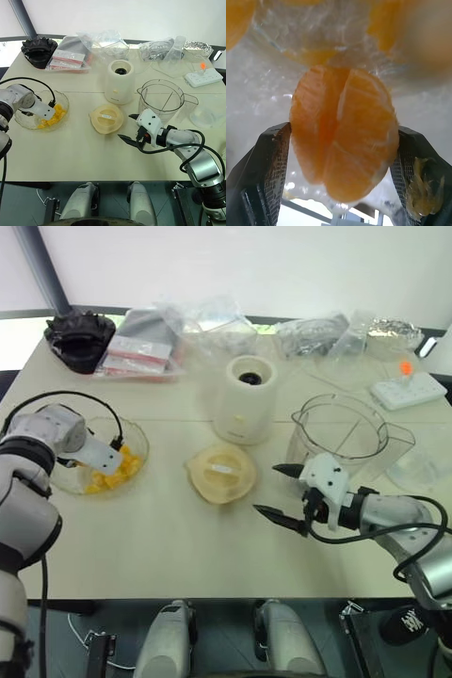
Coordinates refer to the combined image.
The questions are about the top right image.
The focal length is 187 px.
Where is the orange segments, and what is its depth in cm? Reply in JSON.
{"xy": [345, 132], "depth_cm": 7.8}
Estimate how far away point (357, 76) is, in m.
0.08
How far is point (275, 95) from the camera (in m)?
0.12
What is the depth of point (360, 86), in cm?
7.7
